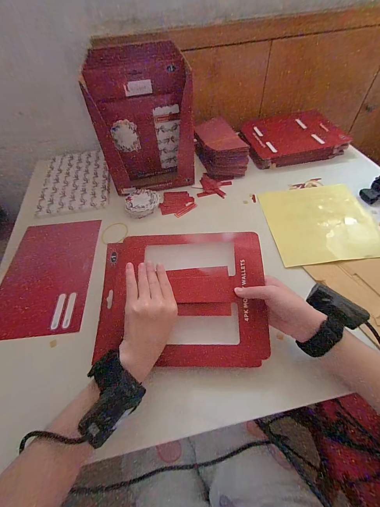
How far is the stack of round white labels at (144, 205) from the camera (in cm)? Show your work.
Edges: (124, 202), (160, 202)
Real span ≈ 8.5 cm
Span in the image = 160 − 124 = 36 px
Focal length ≈ 220 px
Distance = focal length × real span / span in the image = 220 × 8.5 / 36 = 51.9 cm
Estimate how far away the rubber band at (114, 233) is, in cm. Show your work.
Edges: (101, 233), (128, 233)
Real span ≈ 5.9 cm
Span in the image = 128 − 101 = 27 px
Distance = focal length × real span / span in the image = 220 × 5.9 / 27 = 48.1 cm
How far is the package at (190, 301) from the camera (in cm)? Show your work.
Edges: (99, 315), (267, 315)
Real span ≈ 25.6 cm
Span in the image = 267 − 99 = 168 px
Distance = focal length × real span / span in the image = 220 × 25.6 / 168 = 33.5 cm
